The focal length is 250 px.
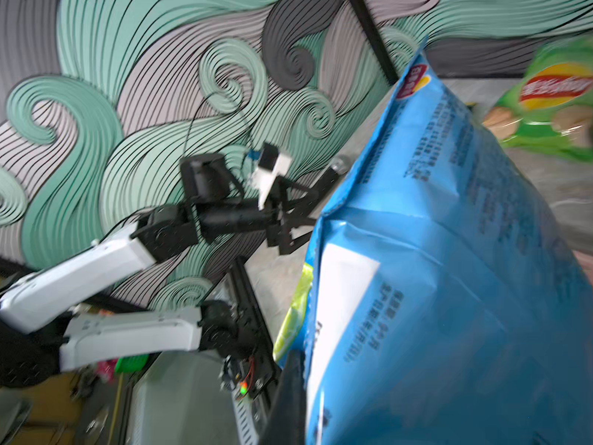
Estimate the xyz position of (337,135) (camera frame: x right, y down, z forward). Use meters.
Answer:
(0.131, -0.256, 0.784)

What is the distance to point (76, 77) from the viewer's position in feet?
1.643

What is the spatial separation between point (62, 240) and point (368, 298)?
774 mm

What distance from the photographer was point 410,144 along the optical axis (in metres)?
0.086

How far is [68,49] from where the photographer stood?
482 mm

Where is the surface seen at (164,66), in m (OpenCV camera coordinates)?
(-0.288, -0.318, 0.547)

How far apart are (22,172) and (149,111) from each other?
0.273 meters

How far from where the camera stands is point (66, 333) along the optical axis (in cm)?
39.1

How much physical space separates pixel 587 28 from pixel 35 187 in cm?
104.0

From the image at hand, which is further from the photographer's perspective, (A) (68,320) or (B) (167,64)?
(B) (167,64)

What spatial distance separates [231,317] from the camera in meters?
0.507

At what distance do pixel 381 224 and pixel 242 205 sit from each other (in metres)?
0.360

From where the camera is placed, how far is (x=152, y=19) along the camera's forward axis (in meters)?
0.511

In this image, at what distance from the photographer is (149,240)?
1.203 ft

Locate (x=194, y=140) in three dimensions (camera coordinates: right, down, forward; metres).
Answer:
(-0.254, -0.190, 0.625)

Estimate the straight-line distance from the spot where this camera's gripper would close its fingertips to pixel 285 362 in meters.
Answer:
0.012

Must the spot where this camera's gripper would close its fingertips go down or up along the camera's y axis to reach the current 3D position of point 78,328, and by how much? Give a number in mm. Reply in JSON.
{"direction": "down", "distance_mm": 105}

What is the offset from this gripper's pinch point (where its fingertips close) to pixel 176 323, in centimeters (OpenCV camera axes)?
(-21.6, 11.9, 35.5)

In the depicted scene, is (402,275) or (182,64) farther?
(182,64)

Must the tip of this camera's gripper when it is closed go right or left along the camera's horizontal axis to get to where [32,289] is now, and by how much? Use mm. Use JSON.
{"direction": "left", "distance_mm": 350}

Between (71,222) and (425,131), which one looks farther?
(71,222)

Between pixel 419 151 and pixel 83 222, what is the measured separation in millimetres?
747

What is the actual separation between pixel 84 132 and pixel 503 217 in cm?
71.1

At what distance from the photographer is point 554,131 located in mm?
325

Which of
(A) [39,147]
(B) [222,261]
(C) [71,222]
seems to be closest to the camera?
(A) [39,147]

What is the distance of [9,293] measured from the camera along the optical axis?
0.336 meters

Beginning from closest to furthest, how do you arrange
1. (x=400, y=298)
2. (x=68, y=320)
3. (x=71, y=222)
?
(x=400, y=298) → (x=68, y=320) → (x=71, y=222)
